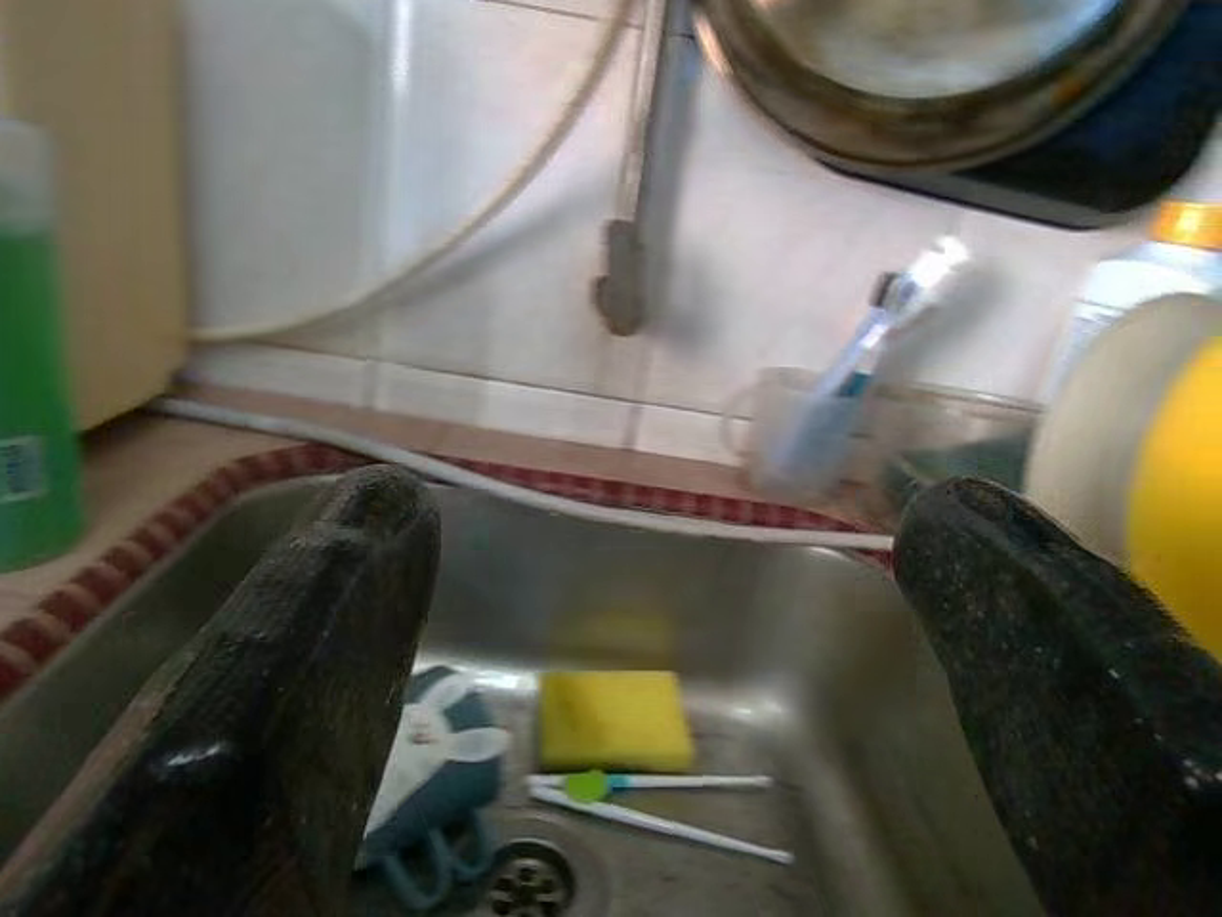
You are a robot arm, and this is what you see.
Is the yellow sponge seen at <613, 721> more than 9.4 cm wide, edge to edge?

No

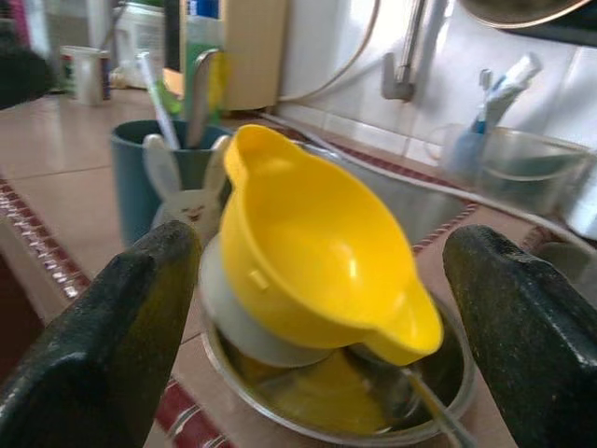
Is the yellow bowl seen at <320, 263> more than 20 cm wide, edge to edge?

No

